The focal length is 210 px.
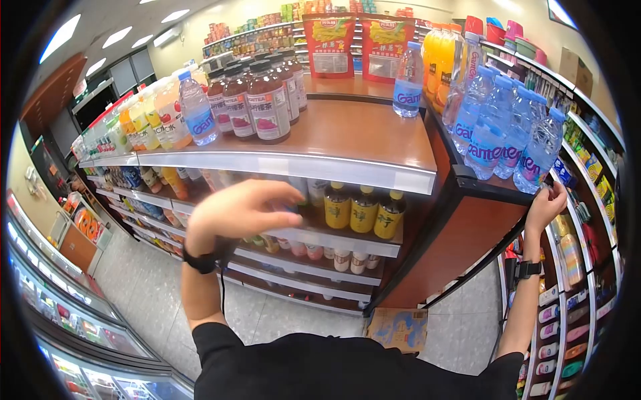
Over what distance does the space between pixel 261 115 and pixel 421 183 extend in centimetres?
31.4

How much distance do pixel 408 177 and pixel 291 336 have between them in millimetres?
430

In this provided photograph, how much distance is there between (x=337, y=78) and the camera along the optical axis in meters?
0.675

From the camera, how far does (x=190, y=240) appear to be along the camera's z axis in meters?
0.230

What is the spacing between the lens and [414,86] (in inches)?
15.24

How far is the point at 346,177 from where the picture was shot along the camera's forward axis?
1.156 ft

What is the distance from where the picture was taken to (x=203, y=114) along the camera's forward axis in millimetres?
393

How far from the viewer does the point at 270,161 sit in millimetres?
387

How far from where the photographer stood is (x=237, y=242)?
0.314 metres

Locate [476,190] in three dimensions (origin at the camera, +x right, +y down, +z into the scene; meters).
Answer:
(0.268, -0.024, 0.272)

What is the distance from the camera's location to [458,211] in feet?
1.022

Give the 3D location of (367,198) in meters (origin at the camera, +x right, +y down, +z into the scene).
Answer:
(0.117, -0.014, 0.476)

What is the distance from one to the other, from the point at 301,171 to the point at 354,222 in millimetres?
226

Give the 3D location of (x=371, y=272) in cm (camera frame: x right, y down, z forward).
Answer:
(22.7, 28.7, 81.5)

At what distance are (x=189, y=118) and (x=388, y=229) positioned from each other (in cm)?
55.9

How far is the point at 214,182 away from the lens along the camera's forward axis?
0.572 m

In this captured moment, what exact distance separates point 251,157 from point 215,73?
0.226m
